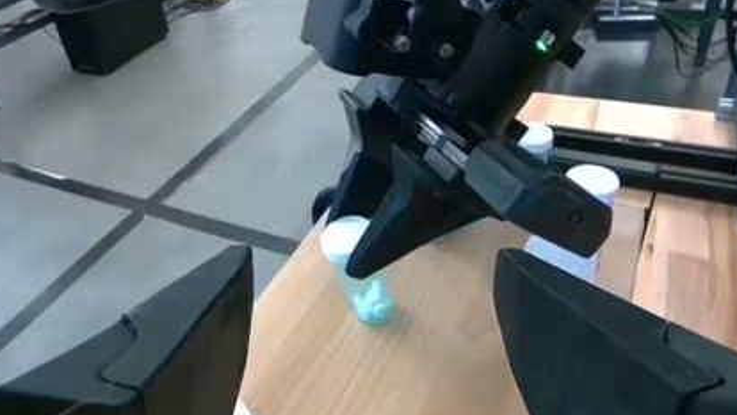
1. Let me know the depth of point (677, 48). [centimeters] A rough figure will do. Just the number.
239
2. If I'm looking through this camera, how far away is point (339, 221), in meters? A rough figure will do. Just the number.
0.33
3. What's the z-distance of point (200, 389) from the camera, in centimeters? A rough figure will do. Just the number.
7
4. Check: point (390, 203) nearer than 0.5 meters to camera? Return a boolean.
True
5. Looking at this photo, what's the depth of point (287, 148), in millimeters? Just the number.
2267
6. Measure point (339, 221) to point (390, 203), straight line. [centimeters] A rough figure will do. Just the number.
4
